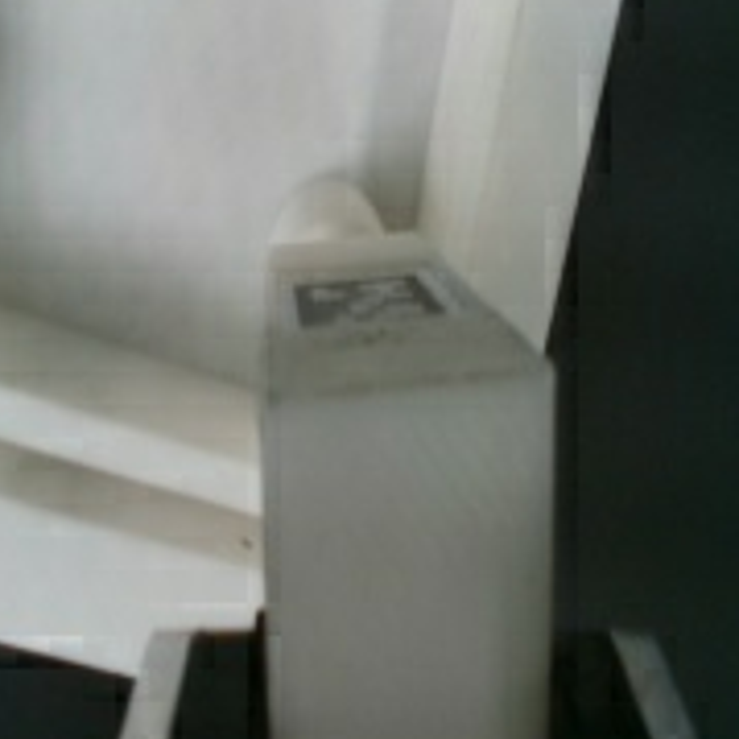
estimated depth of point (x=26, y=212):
14.9 cm
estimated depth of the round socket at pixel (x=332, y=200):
15.3 cm
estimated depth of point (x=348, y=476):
6.5 cm
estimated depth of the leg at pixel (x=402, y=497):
6.6 cm
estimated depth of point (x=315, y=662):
6.8 cm
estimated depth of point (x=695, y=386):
18.8 cm
